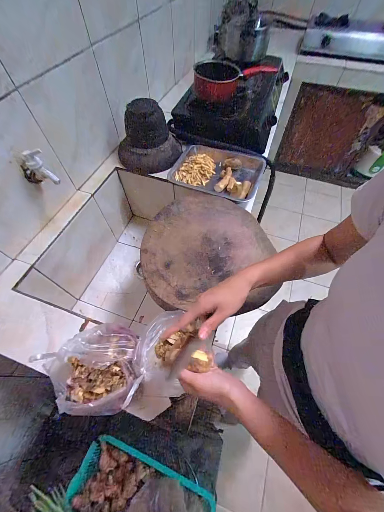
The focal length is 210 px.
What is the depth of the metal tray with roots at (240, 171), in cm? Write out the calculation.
Endpoints: (176, 161), (257, 186)
Real size: about 31.6 cm
Apparent size = sqrt((257 - 176)^2 + (186 - 161)^2) = 85 px
Depth = focal length * real size / apparent size = 210 * 31.6 / 85 = 78.1 cm
